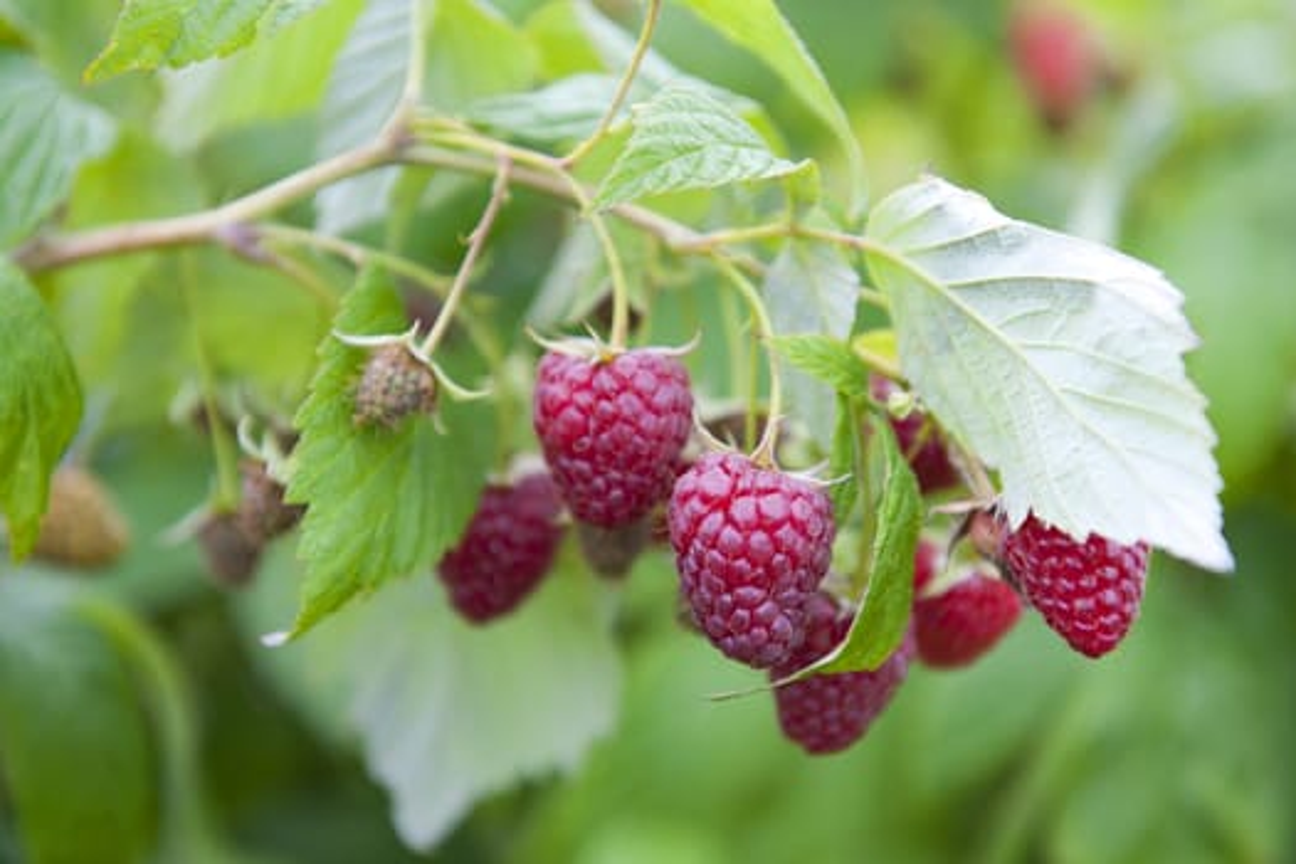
depth reading for the green leaf at (1052, 371) ... 0.33 metres
the cluster of raspberries at (766, 541) z distance from camera ... 0.33 metres
the red raspberry at (749, 554) camera range ... 0.33 metres
camera range to the thin branch at (198, 220) ... 0.37 metres
the hairy stem at (771, 356) observed depth ... 0.34 metres
